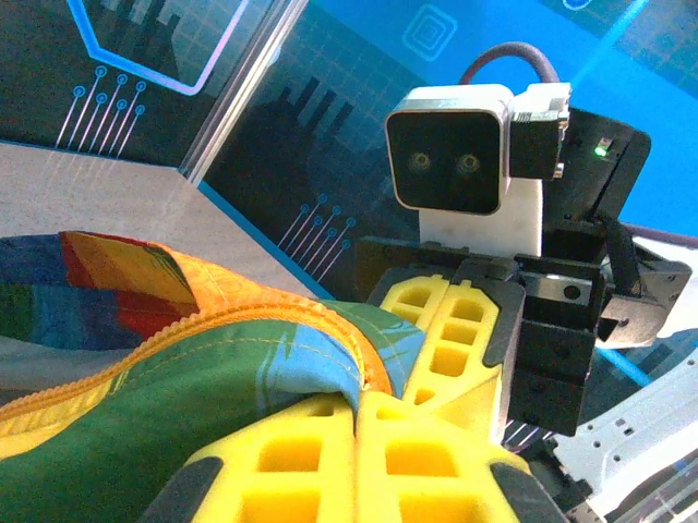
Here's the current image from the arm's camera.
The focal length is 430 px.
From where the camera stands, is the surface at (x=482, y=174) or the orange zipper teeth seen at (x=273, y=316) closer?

The orange zipper teeth seen at (x=273, y=316).

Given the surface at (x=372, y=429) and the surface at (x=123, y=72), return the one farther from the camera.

The surface at (x=123, y=72).

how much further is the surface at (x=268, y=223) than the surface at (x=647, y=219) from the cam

Roughly 0.246 m.

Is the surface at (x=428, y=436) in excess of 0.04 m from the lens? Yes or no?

Yes.

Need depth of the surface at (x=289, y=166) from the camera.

Roughly 0.856 m.

